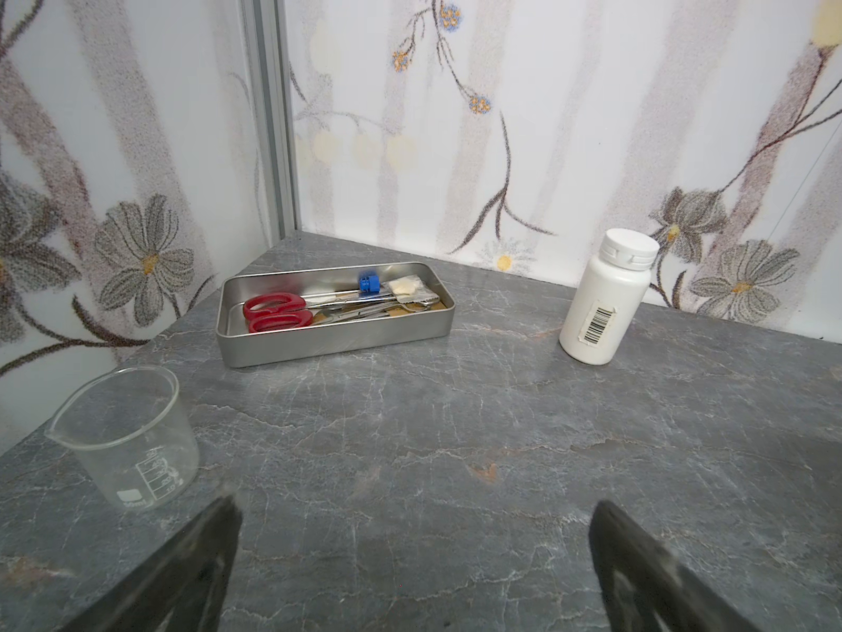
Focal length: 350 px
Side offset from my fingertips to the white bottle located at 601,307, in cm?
Roughly 15.9 cm right.

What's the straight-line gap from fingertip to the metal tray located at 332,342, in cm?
My estimate: 21.2 cm.

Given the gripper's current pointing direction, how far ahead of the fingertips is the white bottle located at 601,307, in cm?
19.9 cm from the fingertips.

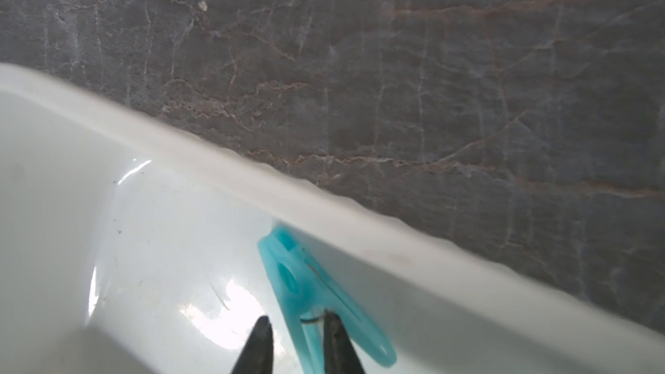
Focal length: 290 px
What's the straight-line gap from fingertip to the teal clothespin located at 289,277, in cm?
My estimate: 1.7 cm.

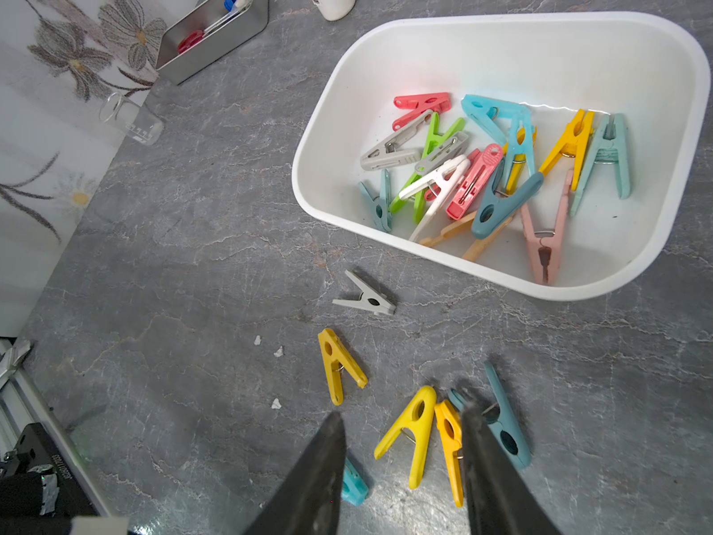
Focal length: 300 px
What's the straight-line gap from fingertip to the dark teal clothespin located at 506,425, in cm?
My estimate: 12.0 cm.

